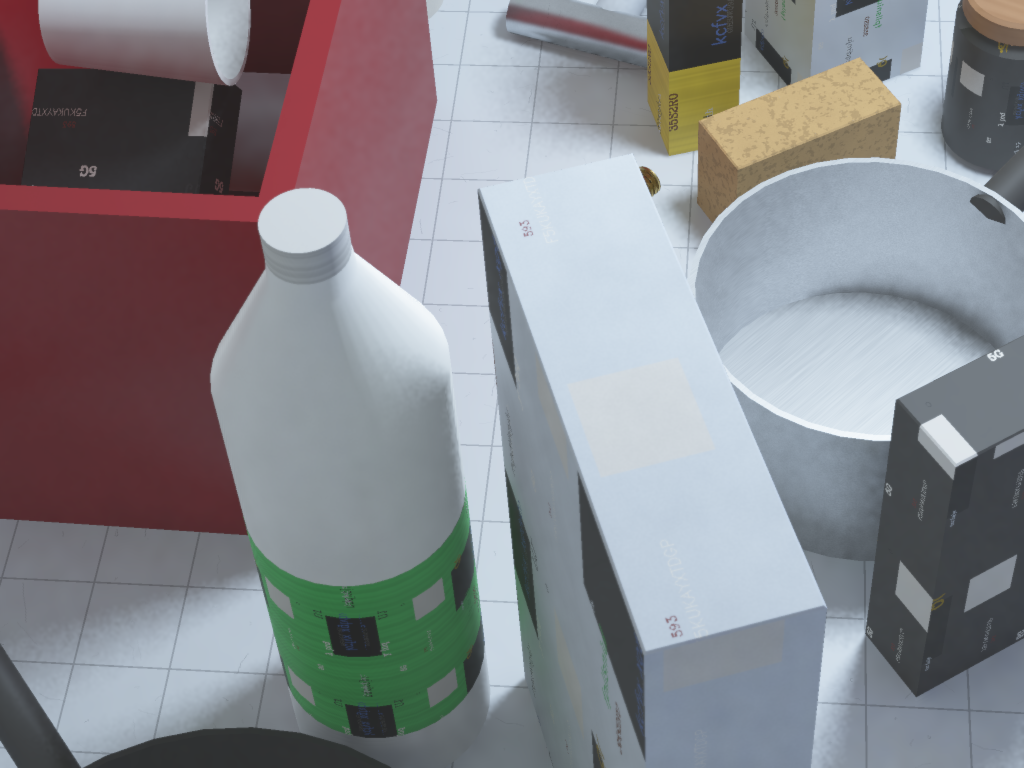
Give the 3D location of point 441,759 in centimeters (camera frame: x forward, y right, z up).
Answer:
(94.7, -3.1, -16.3)

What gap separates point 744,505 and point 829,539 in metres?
0.364

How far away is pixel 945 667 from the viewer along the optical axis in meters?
0.956

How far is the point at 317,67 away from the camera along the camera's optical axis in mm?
918

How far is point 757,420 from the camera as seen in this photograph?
96.1 centimetres

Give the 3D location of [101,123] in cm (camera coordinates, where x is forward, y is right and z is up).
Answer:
(103.5, -19.4, 12.3)

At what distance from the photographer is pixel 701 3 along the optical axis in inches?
43.35

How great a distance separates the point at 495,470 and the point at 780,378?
149mm

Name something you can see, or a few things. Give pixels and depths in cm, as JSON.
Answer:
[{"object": "pot", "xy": [855, 317], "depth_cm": 109.7}]

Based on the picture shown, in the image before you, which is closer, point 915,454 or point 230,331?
point 230,331

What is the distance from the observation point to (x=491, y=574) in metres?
1.017

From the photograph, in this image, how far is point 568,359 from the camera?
686 mm

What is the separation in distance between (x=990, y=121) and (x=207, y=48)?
1.356 feet

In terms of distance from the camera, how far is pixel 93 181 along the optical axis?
3.377 ft

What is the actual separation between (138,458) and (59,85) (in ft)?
0.618

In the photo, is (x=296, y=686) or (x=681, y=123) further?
(x=681, y=123)

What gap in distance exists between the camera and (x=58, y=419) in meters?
0.983

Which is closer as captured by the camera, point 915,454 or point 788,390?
point 915,454
